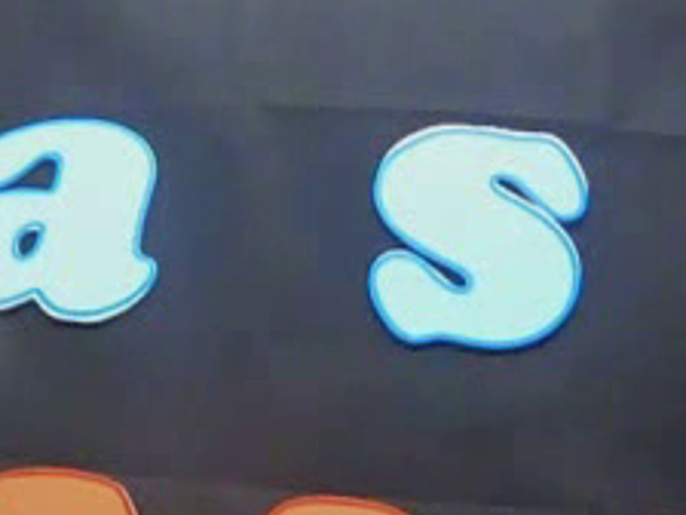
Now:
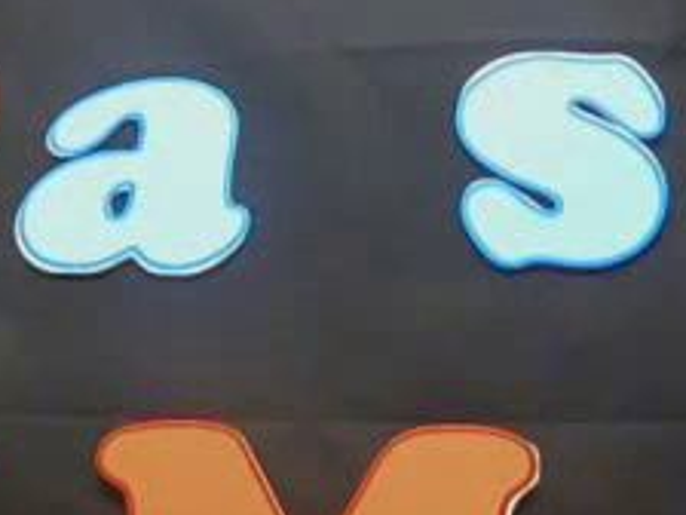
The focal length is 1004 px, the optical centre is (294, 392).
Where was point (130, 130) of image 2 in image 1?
[47, 169]
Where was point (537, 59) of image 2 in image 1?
[465, 132]
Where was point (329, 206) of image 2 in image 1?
[238, 265]
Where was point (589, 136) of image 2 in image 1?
[508, 214]
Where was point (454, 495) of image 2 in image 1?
out of view
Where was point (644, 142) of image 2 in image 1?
[563, 224]
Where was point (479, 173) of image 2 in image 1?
[391, 243]
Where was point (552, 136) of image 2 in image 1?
[470, 212]
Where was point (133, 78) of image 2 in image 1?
[57, 116]
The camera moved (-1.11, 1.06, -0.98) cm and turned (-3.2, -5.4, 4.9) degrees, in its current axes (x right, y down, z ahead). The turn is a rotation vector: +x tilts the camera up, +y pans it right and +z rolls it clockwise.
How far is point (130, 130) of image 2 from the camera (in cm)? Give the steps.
Same point in image 1: (47, 169)
Lens distortion: too large to triangulate
Estimated depth ≈ 90.5 cm
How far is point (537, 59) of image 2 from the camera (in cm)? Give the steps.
Same point in image 1: (465, 132)
Lens distortion: too large to triangulate
Estimated depth ≈ 84.4 cm
